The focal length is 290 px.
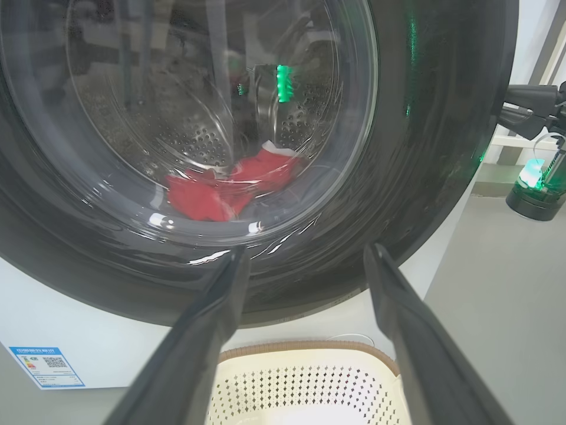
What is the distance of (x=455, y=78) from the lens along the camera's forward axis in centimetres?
22.2

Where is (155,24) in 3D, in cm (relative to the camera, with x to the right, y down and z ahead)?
(-12.5, -18.5, 29.6)

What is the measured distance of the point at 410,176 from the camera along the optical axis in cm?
26.8

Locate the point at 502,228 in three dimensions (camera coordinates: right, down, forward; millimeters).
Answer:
(864, 63, 1045)

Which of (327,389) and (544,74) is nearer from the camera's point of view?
(327,389)

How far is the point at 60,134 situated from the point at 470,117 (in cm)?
38.0

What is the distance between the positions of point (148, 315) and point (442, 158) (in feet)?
1.172

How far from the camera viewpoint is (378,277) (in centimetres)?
8.2

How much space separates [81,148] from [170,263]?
0.499 ft

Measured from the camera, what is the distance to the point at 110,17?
0.940 ft

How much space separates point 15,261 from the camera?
11.75 inches

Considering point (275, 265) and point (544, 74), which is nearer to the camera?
point (275, 265)

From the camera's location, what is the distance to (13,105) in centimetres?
26.5

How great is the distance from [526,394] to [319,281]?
0.543 meters

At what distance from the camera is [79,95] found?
31.8 centimetres

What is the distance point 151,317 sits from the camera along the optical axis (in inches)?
13.41

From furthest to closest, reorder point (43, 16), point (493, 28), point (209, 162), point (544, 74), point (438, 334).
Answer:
point (544, 74), point (209, 162), point (43, 16), point (493, 28), point (438, 334)

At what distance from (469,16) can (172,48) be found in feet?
0.907

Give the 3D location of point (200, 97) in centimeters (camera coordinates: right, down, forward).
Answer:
(-9.4, -13.2, 34.7)

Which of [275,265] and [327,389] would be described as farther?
[327,389]

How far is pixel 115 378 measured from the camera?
0.464m

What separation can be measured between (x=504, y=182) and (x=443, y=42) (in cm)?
138.3

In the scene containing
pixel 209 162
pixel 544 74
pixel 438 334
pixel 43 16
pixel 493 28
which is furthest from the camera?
pixel 544 74
